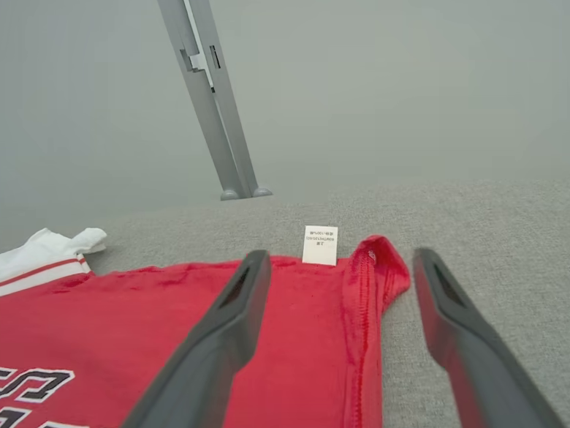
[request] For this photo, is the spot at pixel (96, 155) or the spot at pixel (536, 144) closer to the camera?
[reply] The spot at pixel (536, 144)
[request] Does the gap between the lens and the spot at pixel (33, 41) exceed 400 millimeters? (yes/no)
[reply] Yes
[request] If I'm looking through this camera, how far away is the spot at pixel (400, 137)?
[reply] 660 millimeters
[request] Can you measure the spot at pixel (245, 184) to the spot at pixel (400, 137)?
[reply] 323 millimeters
